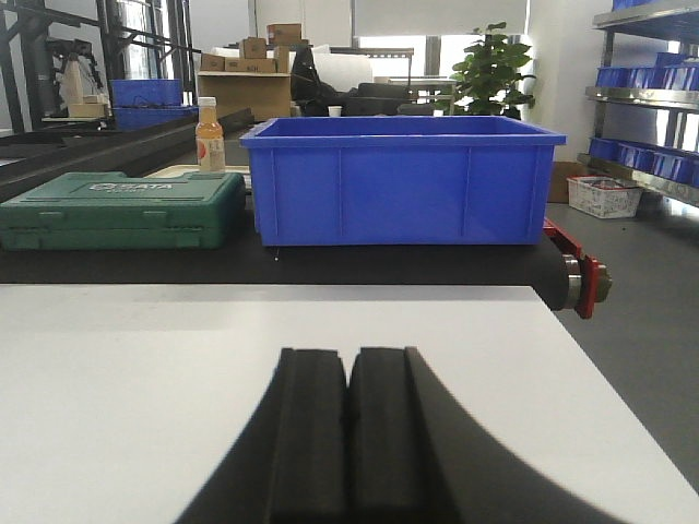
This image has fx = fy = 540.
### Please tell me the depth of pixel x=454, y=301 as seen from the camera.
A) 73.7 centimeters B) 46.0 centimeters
A

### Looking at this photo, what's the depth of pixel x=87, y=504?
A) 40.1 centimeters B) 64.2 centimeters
A

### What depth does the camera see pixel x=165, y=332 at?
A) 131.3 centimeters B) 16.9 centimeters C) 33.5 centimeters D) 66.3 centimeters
D

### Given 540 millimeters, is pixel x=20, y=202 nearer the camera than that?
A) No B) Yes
A

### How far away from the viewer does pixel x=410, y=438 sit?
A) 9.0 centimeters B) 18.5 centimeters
A

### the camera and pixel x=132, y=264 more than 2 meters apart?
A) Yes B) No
B

